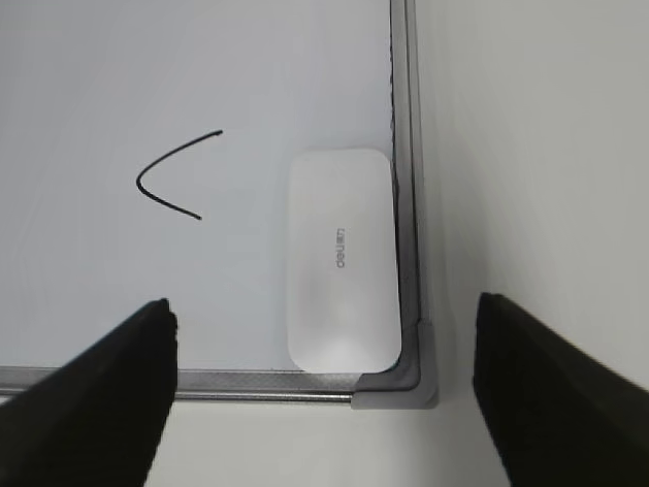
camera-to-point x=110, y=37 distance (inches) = 15.1
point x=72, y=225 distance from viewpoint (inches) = 13.3
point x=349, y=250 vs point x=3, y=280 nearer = point x=349, y=250
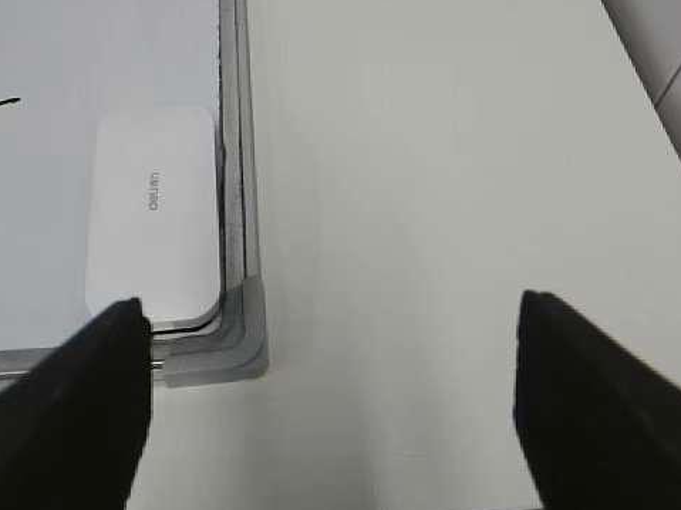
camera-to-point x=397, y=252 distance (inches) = 14.9
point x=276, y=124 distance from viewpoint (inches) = 16.5
